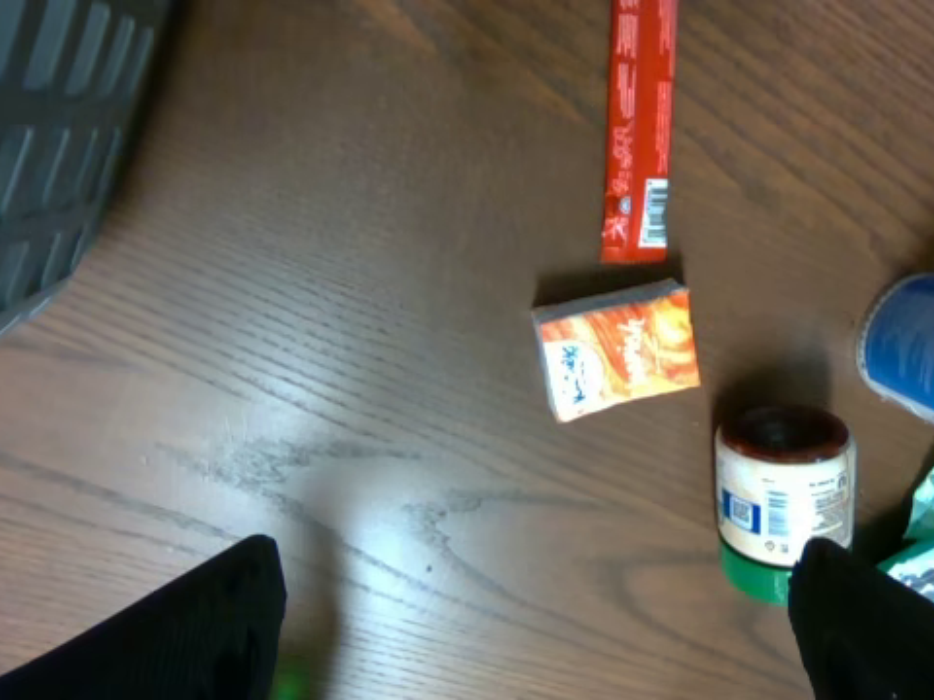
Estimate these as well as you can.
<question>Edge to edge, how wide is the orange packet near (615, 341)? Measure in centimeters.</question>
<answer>approx. 7.2 cm</answer>
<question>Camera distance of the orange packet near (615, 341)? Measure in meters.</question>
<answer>approx. 0.294 m</answer>
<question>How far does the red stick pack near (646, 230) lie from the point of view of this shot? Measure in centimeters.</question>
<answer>approx. 30.4 cm</answer>
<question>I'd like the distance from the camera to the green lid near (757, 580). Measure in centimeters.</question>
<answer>approx. 32.1 cm</answer>
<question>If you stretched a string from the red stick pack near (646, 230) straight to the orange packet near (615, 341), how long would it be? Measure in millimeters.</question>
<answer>approx. 57 mm</answer>
